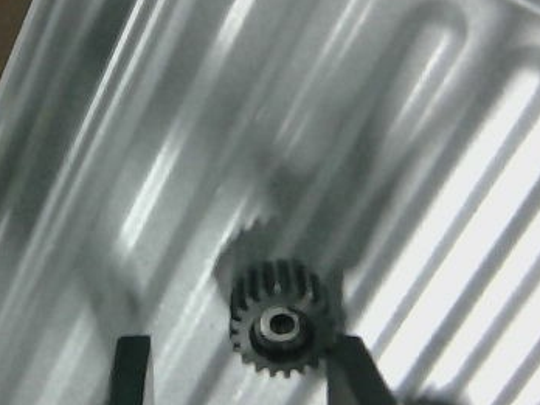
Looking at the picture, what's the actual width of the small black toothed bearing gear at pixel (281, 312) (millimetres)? 20 millimetres
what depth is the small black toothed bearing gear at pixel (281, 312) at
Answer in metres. 0.148 metres
